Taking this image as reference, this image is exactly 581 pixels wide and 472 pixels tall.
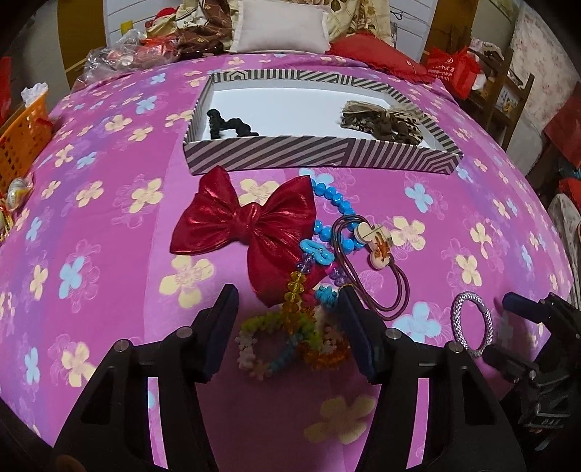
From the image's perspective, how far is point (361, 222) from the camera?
16.6 cm

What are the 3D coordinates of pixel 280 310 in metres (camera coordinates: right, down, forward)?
(-0.004, 0.045, 0.132)

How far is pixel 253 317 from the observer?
12.8 cm

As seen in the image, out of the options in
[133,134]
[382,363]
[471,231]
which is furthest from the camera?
[133,134]

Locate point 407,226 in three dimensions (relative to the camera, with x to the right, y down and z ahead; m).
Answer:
(0.110, -0.010, 0.183)

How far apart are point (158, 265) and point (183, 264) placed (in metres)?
0.021

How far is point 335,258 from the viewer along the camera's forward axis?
0.494 feet

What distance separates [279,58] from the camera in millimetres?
447

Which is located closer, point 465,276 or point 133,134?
point 465,276

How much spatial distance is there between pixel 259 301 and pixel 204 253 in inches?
2.07

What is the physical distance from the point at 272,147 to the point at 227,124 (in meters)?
0.091

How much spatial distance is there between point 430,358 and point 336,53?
0.951 meters

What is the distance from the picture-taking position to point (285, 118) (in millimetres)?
261

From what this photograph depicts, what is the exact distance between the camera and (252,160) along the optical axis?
0.191 metres

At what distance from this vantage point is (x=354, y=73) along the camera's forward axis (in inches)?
18.40

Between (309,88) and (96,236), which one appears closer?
(96,236)

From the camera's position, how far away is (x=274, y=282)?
133 millimetres
